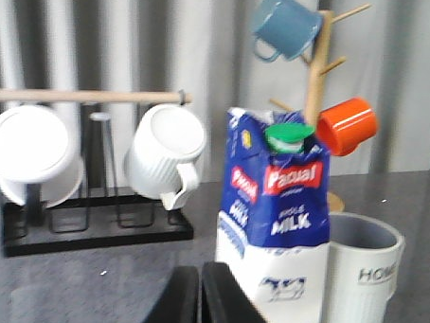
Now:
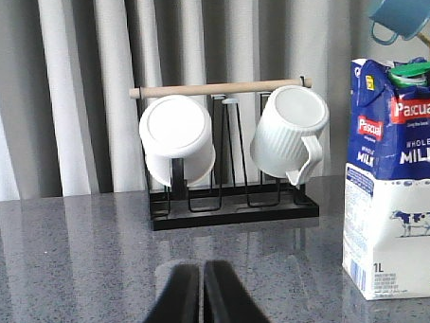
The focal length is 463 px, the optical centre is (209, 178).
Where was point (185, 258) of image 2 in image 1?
[37, 303]
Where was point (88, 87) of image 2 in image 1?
out of view
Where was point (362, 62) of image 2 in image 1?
[239, 113]
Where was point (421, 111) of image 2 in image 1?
[295, 178]
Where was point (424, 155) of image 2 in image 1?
[296, 223]
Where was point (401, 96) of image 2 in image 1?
[276, 163]
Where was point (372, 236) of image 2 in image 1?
hidden
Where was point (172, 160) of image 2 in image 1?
[27, 185]
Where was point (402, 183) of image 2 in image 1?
[273, 251]
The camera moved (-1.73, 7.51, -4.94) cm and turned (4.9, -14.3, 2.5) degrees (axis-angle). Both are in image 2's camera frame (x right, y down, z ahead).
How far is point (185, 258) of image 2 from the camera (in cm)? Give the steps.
Same point in image 1: (37, 303)
Lens distortion: small
With the camera's turn undone = (37, 303) rotated by (-4.9, 14.3, -2.5) degrees = (163, 343)
Parallax in y = 343 - 258 = 85 px
Pixels from centre = 343 - 178 = 165 px
Depth = (focal length · move down - pixels from centre · move ahead) / parallax = (463 · 7.51 - 165 · (-4.94)) / 85 = (3477.13 - (-815.1)) / 85 = 4292.23 / 85 = 50.5 cm
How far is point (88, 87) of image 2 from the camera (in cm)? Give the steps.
Same point in image 1: out of view, so can't triangulate
Depth by eye ≈ 75.5 cm
